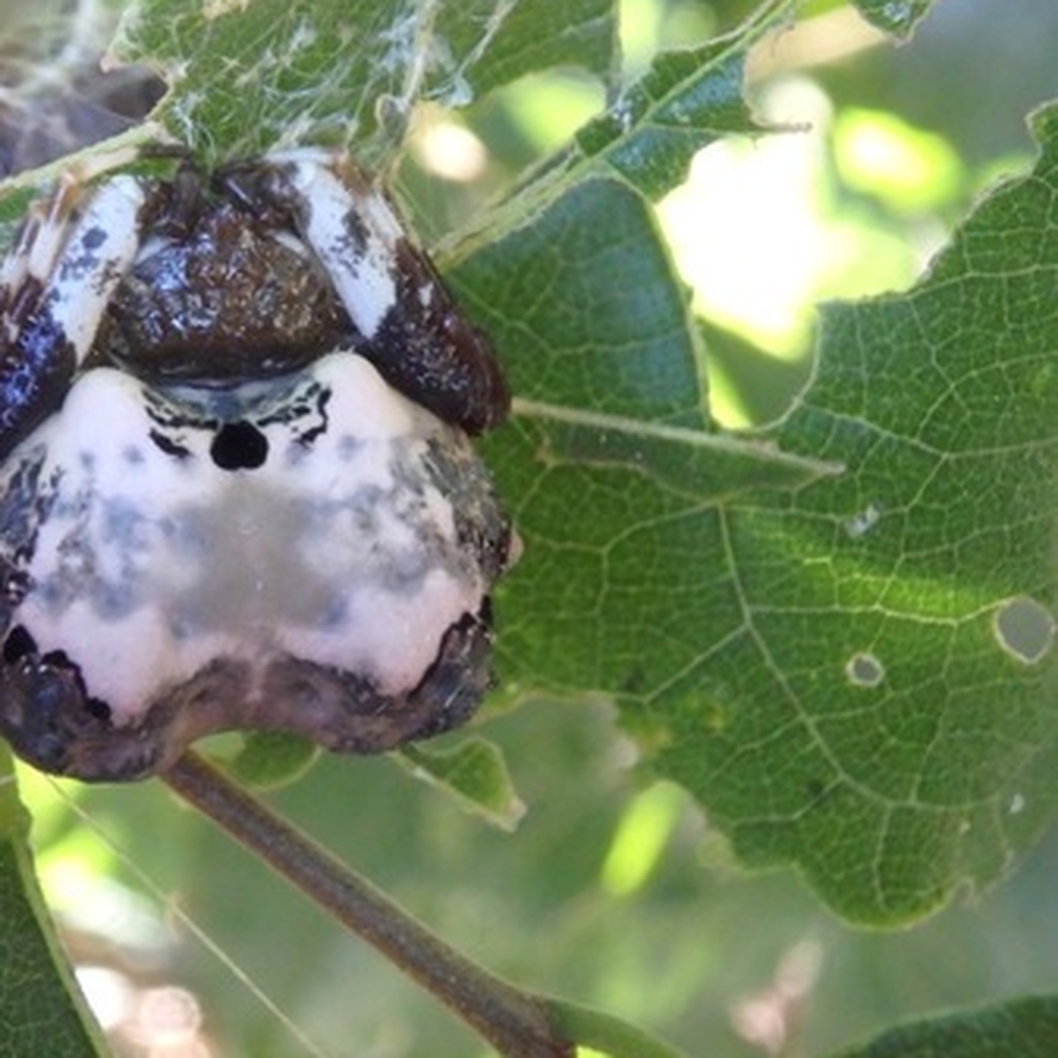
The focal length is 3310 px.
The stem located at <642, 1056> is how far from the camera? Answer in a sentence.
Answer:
Along the camera's viewing axis, the stem located at <642, 1056> is 2.8 inches out.
